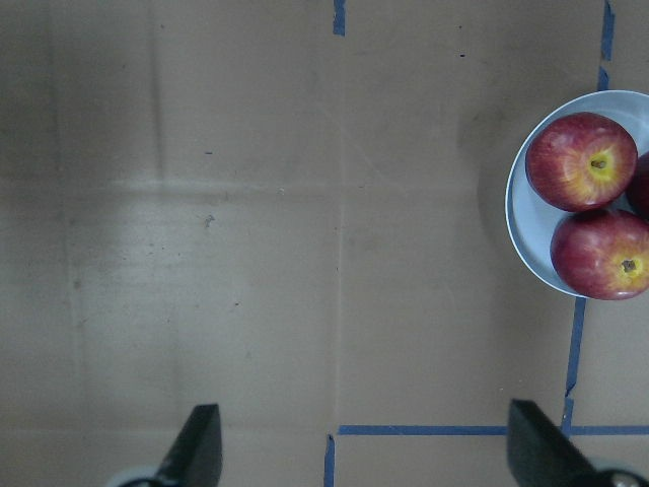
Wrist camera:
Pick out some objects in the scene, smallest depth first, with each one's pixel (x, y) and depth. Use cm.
- red apple: [584, 160]; 35.7 cm
- red apple: [601, 254]; 37.5 cm
- white bowl: [531, 222]; 42.5 cm

